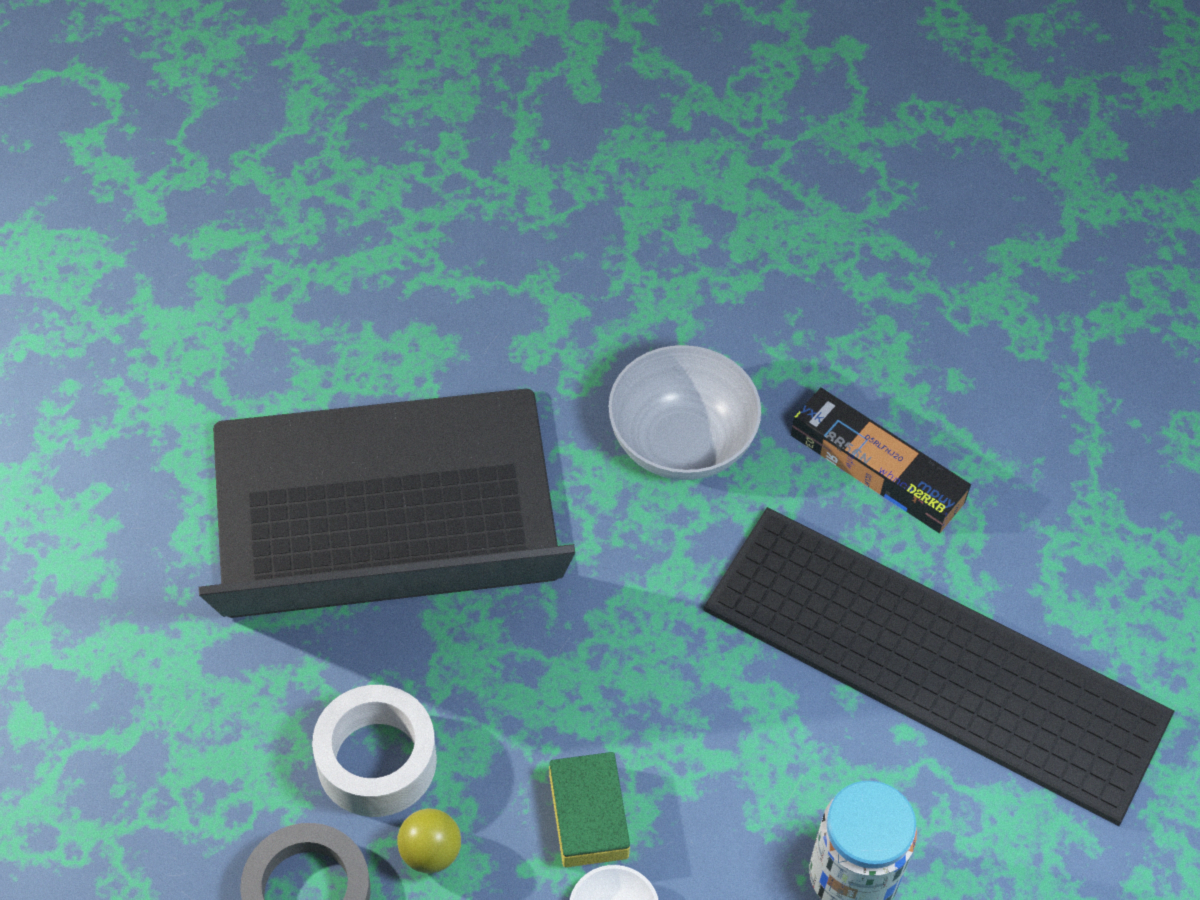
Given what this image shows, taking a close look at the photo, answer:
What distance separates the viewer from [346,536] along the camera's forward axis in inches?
80.58

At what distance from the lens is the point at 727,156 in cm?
233.4

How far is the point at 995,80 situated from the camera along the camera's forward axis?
2403 mm

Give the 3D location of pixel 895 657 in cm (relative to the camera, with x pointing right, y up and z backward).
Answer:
(28.0, -19.7, -198.4)

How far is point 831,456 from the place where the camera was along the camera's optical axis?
2.111 meters

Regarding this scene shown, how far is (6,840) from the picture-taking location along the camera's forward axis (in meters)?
1.885

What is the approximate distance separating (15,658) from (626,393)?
64.9cm

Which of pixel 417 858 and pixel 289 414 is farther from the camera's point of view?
pixel 289 414

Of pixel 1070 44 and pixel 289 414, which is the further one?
pixel 1070 44

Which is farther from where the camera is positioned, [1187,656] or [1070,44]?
[1070,44]

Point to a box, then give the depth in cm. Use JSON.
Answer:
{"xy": [880, 460], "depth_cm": 207.8}

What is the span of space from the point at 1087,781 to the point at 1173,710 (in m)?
0.118

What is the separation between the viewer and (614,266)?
2.248 metres

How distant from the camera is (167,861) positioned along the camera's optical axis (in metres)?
1.878

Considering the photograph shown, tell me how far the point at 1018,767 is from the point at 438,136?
3.121 ft

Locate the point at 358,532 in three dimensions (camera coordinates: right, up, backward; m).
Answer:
(-0.237, -0.081, -2.050)

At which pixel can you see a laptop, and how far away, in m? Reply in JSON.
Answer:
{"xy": [382, 504], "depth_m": 2.067}

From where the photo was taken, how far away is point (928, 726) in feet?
6.431

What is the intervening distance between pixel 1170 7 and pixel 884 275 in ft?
1.789
